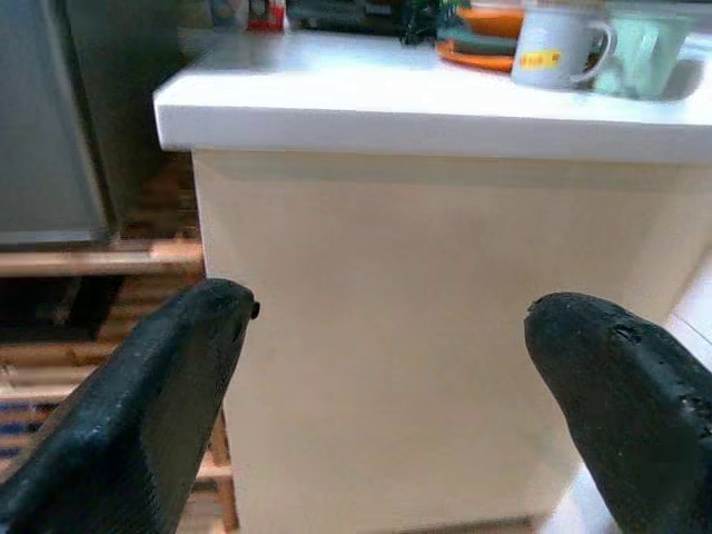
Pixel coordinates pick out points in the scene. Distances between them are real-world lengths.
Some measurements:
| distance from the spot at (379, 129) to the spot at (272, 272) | 6.4 inches |
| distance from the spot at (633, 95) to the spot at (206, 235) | 17.7 inches |
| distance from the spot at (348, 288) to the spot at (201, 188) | 6.5 inches |
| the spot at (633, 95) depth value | 18.3 inches |
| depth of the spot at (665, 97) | 18.0 inches |
